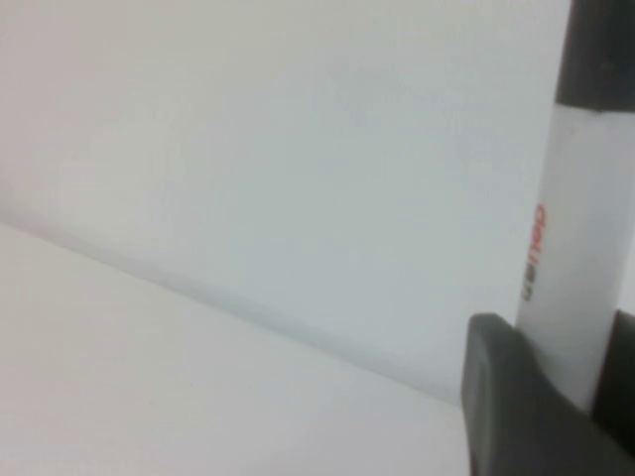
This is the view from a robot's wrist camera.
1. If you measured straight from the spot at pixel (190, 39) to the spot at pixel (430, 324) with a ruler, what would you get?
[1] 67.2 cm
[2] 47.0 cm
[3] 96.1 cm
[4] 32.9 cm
[4] 32.9 cm
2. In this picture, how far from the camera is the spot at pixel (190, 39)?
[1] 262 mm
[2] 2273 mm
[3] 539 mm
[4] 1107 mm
[3] 539 mm
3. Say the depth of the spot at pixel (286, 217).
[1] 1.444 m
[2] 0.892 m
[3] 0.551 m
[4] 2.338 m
[3] 0.551 m
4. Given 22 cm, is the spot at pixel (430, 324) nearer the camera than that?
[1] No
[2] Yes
[1] No
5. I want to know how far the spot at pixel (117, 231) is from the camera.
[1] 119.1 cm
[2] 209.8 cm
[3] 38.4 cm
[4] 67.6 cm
[4] 67.6 cm
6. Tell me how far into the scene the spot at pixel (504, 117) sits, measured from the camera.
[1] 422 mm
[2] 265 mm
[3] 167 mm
[1] 422 mm
